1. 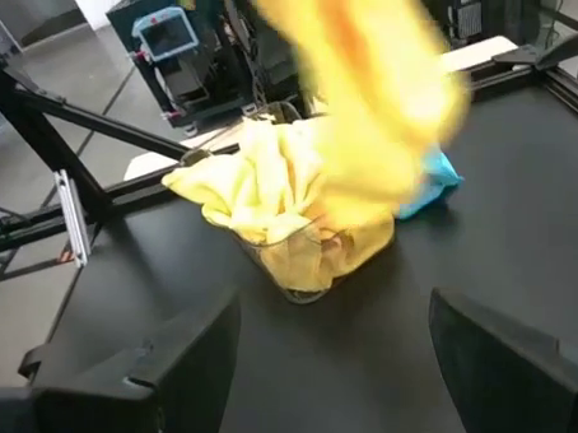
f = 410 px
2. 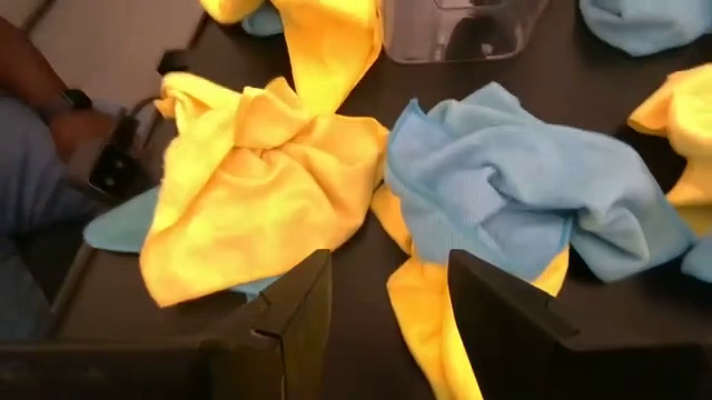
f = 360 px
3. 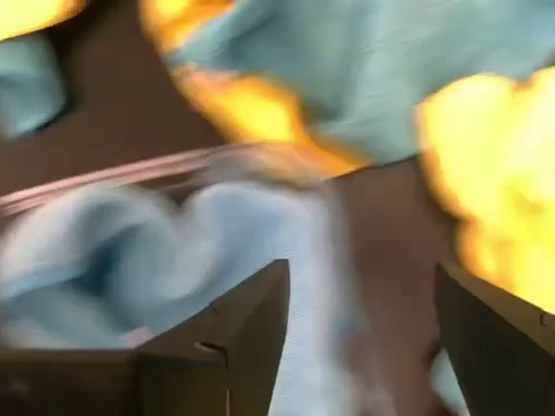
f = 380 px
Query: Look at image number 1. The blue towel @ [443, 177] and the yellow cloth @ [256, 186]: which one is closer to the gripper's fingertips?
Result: yellow cloth
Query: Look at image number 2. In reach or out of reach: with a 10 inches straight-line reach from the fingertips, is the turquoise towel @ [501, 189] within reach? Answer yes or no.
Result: yes
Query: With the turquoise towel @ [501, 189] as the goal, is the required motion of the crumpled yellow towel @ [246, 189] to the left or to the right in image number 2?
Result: right
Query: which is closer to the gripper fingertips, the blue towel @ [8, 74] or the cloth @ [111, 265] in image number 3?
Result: cloth
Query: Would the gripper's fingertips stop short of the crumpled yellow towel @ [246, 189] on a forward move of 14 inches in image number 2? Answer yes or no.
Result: no
